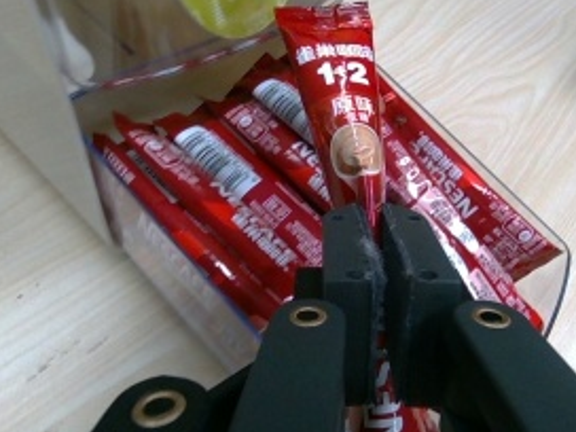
Need depth of the stick sachet at pixel x=344, y=106 from the camera. In m, please. Digits only. Answer: 0.110
Camera distance of the spot at pixel x=39, y=350? In m, please. Digits only. Answer: 0.190
Which is closer: the spot at pixel x=147, y=136, the spot at pixel x=411, y=11? Answer: spot at pixel x=147, y=136
